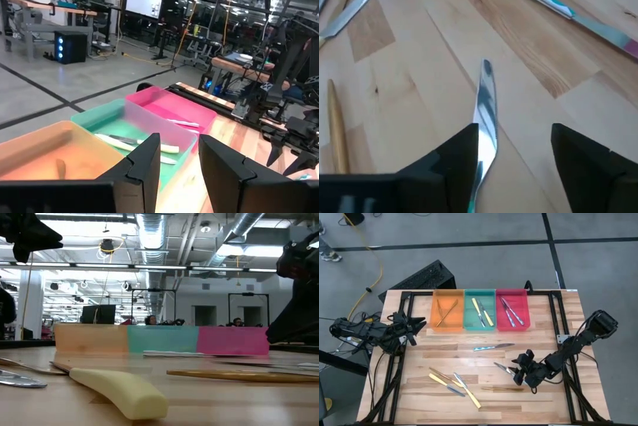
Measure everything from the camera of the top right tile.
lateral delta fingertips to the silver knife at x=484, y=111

left 19 mm

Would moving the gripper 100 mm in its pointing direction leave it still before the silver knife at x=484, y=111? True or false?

false

